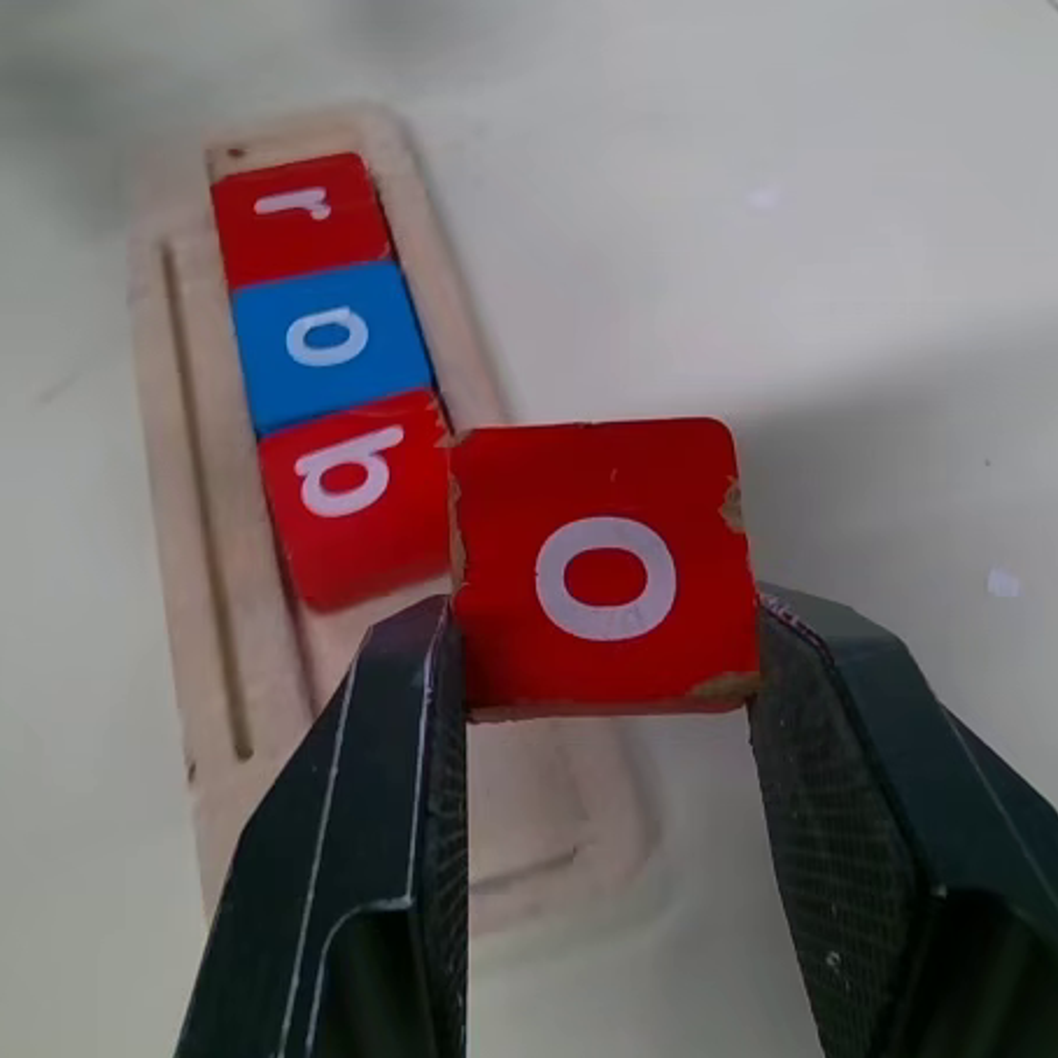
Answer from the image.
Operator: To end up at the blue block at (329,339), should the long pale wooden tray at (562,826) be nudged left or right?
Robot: Left
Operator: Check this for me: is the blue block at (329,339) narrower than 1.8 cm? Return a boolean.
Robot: False
